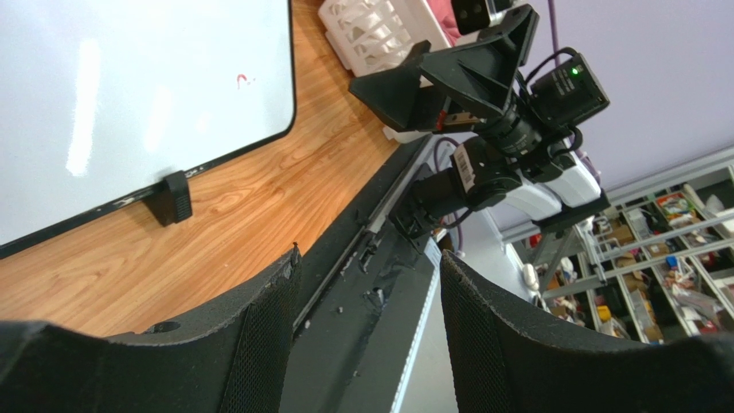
[request] What advance is still needed to bring the fingertips level with the white plastic basket seen at (375, 27)?
[reply] ~0.419 m
